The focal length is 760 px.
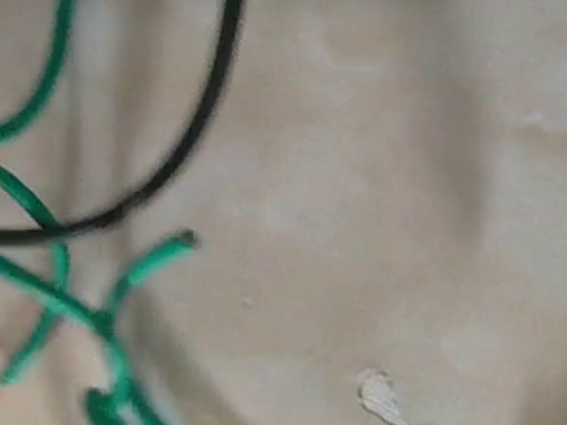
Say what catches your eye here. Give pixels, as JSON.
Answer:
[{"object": "black cable", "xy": [228, 29]}]

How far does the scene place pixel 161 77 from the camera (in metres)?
0.12

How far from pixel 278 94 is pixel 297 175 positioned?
0.041 feet

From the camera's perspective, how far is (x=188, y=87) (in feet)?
0.38

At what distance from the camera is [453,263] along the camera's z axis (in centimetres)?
11.1

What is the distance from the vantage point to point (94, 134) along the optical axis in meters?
0.12

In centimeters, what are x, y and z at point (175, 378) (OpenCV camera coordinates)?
(-1.8, 2.7, 12.3)

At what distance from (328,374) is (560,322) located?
0.110 ft

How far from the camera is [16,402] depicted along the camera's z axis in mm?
131

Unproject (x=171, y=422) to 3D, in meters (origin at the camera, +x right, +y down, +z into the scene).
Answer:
(-0.019, 0.035, 0.124)

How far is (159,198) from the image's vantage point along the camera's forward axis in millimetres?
120

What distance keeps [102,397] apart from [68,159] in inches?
1.61

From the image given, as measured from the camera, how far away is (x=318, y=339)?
117mm

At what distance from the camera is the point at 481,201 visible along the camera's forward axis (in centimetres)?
10.9
